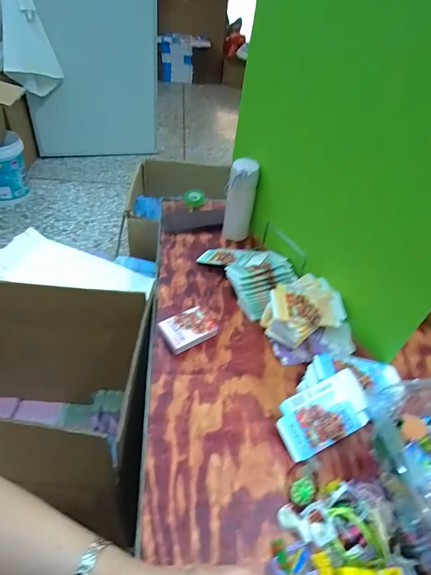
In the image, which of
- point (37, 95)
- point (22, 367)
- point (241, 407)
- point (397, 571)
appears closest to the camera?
point (397, 571)

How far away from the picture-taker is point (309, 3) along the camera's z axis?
2.146 ft

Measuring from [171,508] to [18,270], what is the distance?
30.65 inches

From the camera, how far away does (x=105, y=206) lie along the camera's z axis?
206.5 cm

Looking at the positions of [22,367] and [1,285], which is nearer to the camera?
[1,285]

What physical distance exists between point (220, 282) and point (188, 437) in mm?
353

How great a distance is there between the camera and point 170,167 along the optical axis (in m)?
1.352

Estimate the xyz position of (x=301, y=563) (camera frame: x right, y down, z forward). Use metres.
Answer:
(0.103, 0.329, 0.408)

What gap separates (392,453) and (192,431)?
0.890ft

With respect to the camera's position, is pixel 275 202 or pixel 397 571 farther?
pixel 275 202

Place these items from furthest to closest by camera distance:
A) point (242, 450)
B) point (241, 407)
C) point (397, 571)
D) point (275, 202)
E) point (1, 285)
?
1. point (275, 202)
2. point (1, 285)
3. point (241, 407)
4. point (242, 450)
5. point (397, 571)

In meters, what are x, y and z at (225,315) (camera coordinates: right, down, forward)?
(0.020, 0.056, 0.691)

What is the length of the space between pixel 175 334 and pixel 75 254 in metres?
0.573

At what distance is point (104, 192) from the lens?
2.154 m

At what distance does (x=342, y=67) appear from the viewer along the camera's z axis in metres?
0.807

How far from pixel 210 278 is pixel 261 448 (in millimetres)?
380

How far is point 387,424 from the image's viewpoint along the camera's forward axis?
1.444ft

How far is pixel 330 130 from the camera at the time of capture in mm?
947

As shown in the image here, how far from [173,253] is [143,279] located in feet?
0.825

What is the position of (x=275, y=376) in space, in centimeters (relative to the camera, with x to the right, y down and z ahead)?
(10.7, 15.8, 60.5)

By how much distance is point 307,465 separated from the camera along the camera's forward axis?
0.494 meters

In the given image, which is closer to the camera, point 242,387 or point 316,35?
point 242,387

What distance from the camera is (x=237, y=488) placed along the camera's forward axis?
18.38 inches
